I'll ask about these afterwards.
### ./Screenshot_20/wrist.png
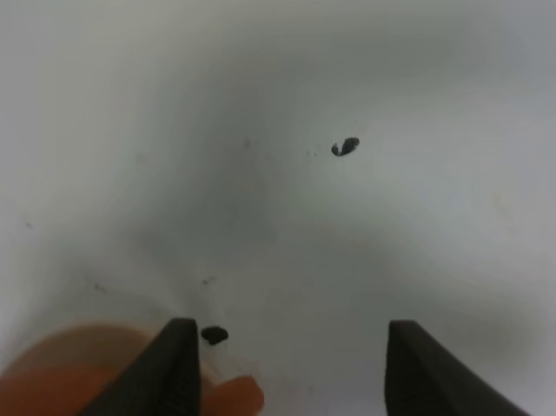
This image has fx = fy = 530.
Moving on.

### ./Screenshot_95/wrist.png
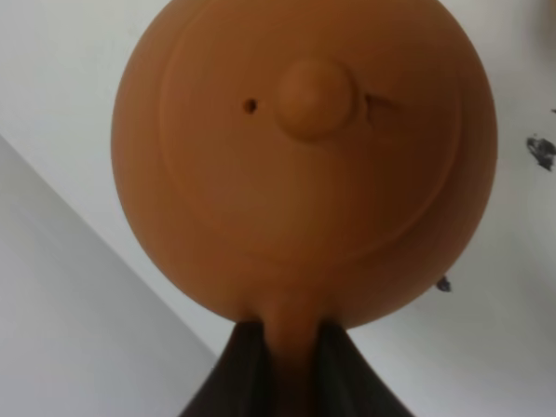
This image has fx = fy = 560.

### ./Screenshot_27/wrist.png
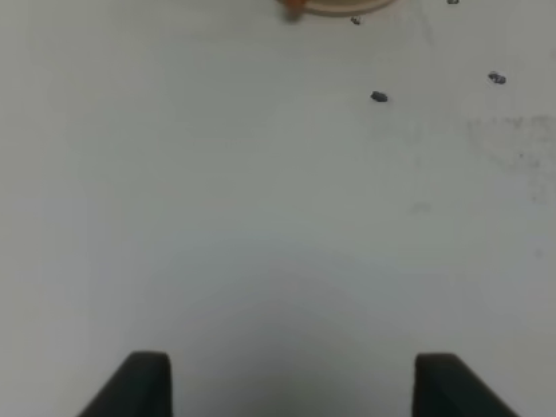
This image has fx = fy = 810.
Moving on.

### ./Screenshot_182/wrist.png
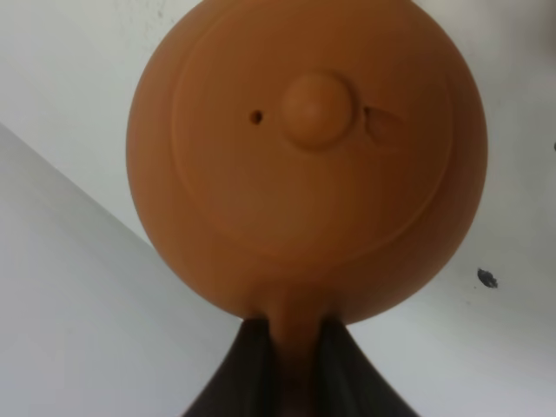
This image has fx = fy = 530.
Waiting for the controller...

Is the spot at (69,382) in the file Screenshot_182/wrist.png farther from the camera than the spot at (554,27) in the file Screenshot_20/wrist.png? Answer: Yep
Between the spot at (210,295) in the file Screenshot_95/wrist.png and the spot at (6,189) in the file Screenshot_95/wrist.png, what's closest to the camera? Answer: The spot at (210,295) in the file Screenshot_95/wrist.png
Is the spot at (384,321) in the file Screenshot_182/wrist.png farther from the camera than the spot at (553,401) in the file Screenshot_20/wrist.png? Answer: Yep
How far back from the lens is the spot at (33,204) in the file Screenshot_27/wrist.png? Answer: 37.8 centimetres
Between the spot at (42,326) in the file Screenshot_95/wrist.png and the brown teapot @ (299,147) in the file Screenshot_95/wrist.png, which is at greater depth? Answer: The spot at (42,326) in the file Screenshot_95/wrist.png
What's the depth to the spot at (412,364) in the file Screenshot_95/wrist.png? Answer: 28.0 centimetres
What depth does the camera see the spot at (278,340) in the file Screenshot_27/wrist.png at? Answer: 33.7 centimetres
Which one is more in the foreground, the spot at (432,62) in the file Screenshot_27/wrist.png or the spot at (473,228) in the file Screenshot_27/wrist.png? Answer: The spot at (473,228) in the file Screenshot_27/wrist.png
